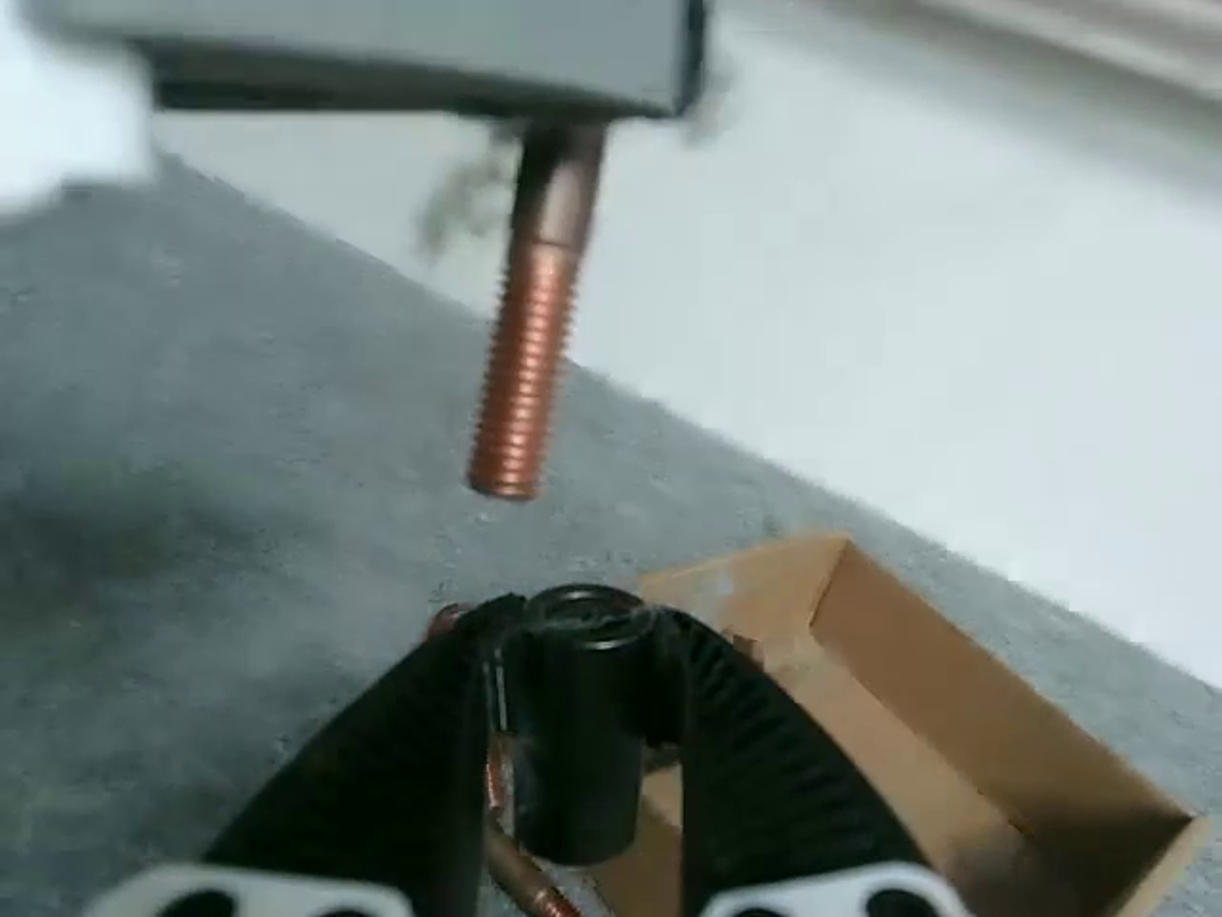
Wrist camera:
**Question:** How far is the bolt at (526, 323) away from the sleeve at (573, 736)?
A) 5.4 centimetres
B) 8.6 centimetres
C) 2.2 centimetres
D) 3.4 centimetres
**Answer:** A

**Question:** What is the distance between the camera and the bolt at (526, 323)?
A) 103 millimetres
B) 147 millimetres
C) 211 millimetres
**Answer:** A

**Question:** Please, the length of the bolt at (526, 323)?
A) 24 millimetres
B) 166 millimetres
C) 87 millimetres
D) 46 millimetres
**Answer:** D

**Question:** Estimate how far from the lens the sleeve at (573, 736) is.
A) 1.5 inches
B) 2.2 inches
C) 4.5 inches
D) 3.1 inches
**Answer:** C

